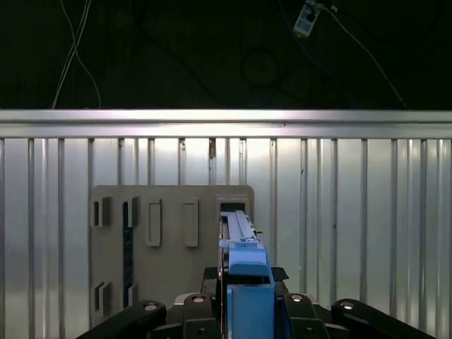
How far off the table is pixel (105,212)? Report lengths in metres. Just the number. 0.023
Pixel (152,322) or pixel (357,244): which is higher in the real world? pixel (152,322)
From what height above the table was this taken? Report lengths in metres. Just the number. 0.365
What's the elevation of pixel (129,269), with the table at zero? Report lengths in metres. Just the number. 0.018
